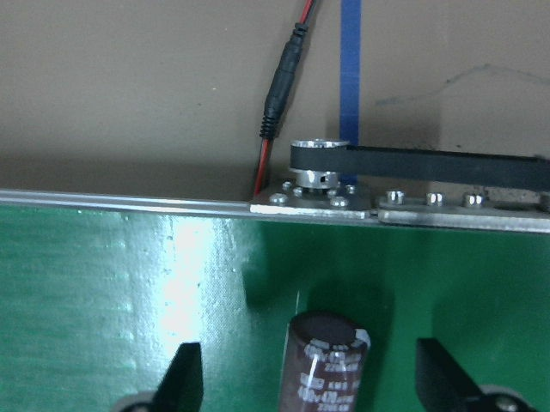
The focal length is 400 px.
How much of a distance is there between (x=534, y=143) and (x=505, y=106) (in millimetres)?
24

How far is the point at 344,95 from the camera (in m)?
0.206

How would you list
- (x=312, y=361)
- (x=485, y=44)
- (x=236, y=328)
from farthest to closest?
(x=485, y=44)
(x=236, y=328)
(x=312, y=361)

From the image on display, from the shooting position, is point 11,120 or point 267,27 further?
point 11,120

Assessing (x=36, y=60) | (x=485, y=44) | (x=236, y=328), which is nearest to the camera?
(x=236, y=328)

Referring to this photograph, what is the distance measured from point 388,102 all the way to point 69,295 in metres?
0.180

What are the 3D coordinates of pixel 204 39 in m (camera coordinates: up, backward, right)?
(0.088, -0.213, -0.041)

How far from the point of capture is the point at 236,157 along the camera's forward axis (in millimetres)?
223

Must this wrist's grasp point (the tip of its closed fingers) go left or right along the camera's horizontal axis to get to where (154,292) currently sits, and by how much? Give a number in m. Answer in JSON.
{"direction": "left", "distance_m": 0.066}

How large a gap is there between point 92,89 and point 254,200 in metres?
0.136

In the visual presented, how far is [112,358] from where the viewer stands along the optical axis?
184 millimetres

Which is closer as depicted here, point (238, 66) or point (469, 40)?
point (469, 40)

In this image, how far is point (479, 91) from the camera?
0.195m

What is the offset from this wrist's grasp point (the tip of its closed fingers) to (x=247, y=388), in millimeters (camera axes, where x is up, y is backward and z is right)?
(-21, -15, -25)

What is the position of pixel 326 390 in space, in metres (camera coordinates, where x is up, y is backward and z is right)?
(-0.067, -0.141, 0.017)

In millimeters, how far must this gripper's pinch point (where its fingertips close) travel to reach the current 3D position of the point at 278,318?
18

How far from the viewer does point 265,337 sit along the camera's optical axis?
168 millimetres

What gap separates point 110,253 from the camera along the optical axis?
17.2 centimetres

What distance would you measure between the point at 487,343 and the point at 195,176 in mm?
165

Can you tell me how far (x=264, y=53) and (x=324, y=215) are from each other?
104mm

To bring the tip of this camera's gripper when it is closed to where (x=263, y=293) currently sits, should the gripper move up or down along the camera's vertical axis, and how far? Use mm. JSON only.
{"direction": "up", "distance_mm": 23}

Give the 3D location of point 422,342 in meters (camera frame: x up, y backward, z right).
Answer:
(-0.050, -0.143, 0.051)

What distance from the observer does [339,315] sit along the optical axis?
6.19 inches

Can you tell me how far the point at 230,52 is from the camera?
0.695 feet

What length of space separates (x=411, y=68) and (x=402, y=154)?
0.220ft

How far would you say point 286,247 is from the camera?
15.7cm

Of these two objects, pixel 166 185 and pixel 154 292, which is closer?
pixel 154 292
